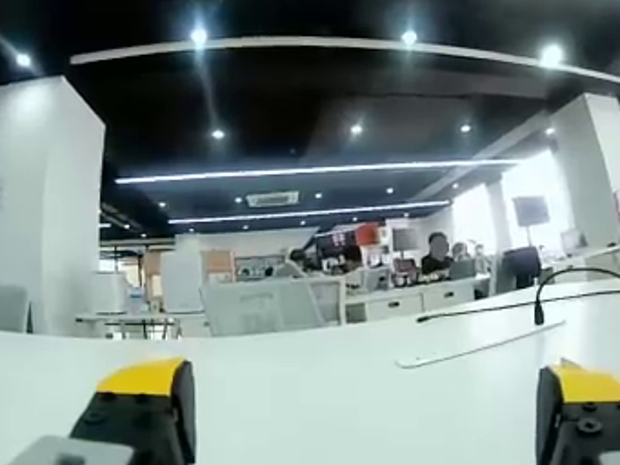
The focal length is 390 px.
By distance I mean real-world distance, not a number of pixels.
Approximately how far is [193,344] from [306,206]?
4988 millimetres

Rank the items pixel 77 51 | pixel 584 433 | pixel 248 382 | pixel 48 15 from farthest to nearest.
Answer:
1. pixel 77 51
2. pixel 48 15
3. pixel 248 382
4. pixel 584 433

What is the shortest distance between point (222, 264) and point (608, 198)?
400.4 cm

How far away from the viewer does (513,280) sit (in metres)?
2.385

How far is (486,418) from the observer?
0.275 m

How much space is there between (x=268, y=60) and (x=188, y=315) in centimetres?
227.4

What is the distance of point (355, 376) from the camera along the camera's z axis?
49.7 centimetres

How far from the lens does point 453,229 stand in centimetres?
620.0

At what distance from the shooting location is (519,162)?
577.6 centimetres

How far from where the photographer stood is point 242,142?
471.3 cm

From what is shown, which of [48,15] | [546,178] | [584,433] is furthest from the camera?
[546,178]

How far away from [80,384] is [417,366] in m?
0.500

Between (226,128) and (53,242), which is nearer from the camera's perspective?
(53,242)

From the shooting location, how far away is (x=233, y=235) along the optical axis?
5.970 metres

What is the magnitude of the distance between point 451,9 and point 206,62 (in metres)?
2.181

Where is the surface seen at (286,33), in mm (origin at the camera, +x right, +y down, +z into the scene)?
(-229, -1618, 2852)

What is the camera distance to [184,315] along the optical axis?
2.168 meters

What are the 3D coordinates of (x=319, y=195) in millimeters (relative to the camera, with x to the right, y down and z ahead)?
(138, -564, 5819)

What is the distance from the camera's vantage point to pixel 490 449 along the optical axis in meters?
0.220

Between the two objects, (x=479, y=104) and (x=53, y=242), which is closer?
(x=53, y=242)

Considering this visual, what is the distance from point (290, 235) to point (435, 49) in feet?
12.660

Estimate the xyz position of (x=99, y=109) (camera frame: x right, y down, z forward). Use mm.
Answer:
(-2346, -1237, 3581)

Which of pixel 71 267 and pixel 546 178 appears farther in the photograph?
pixel 546 178
